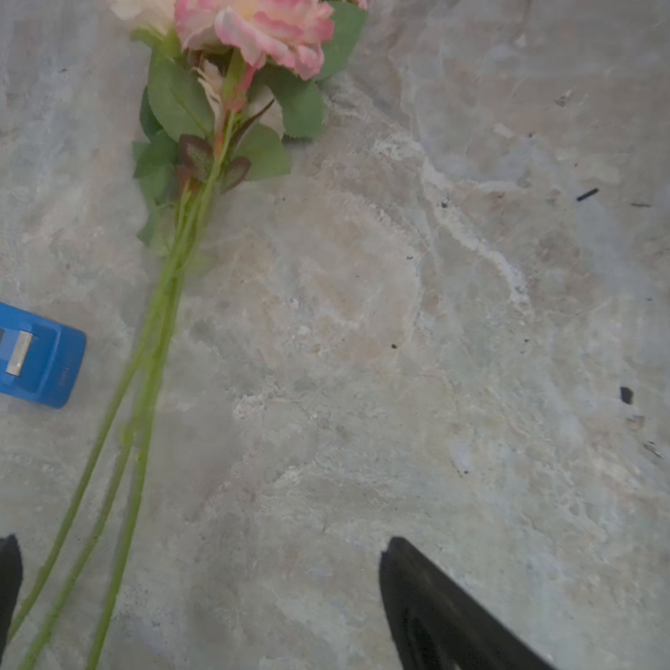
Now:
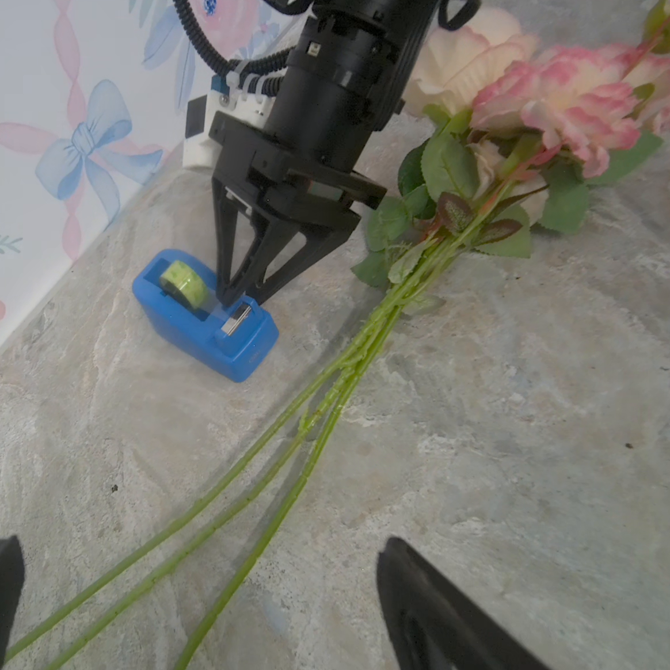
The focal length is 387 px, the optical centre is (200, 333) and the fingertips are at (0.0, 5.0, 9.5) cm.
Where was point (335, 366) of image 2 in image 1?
[137, 361]
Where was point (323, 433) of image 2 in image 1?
[144, 436]
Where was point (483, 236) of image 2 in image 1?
[226, 180]
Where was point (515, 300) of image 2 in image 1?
[286, 224]
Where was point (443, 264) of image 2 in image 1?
[203, 216]
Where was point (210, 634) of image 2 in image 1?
out of view
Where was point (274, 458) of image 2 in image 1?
[113, 478]
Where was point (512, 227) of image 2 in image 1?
[246, 163]
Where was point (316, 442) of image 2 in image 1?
[140, 448]
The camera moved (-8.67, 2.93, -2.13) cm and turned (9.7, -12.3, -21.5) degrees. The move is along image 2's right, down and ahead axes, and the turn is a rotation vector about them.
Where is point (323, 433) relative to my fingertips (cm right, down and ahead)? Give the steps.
Same point in image 1: (144, 436)
Lens distortion: small
With the camera's turn undone = (144, 436) rotated by (-9.7, 12.3, 21.5) degrees = (177, 492)
Parallax in x = 177 − 323 = -146 px
Pixels from centre = 177 − 200 = -23 px
Depth = (focal length × move right − pixels from centre × move ahead) / parallax = (387 × (-8.67) − (-23) × (-2.13)) / (-146) = (-3355.29 − 48.99) / (-146) = -3404.28 / (-146) = 23.3 cm
Right of the camera ≈ 7.4 cm
Down from the camera ≈ 5.7 cm
From the fingertips = (right, down, depth) − fingertips = (7.4, 5.7, 23.3) − (0.0, 5.0, 9.5) = (7.4, 0.7, 13.8) cm
Would the fingertips close on that exact spot? no
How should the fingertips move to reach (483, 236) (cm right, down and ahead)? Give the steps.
Same point in image 1: (226, 180)
Lens distortion: small
With the camera's turn undone = (226, 180) rotated by (-9.7, 12.3, 21.5) degrees = (350, 280)
Parallax in x = 350 − 483 = -133 px
Pixels from centre = 350 − 200 = 150 px
Depth = (focal length × move right − pixels from centre × move ahead) / parallax = (387 × (-8.67) − 150 × (-2.13)) / (-133) = (-3355.29 − (-319.5)) / (-133) = -3035.79 / (-133) = 22.8 cm
Right of the camera ≈ 16.7 cm
Down from the camera ≈ -5.4 cm
From the fingertips = (right, down, depth) − fingertips = (16.7, -5.4, 22.8) − (0.0, 5.0, 9.5) = (16.7, -10.4, 13.3) cm
Would the fingertips close on that exact spot? no
